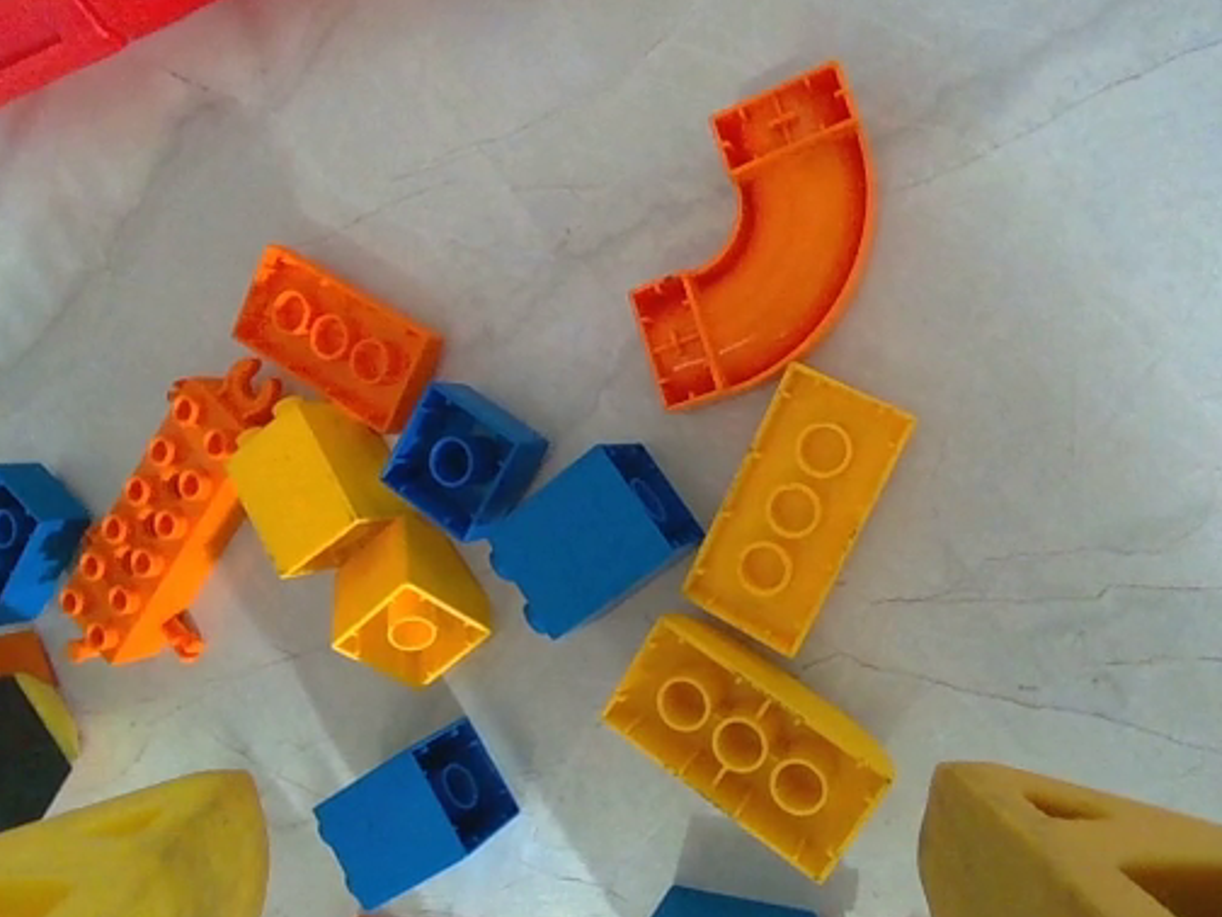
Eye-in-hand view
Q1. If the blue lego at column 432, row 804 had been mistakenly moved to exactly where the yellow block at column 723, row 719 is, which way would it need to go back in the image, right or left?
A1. left

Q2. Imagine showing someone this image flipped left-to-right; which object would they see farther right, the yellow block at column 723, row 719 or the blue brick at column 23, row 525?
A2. the blue brick

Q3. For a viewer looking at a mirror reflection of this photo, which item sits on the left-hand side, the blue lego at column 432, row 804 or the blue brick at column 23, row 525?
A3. the blue lego

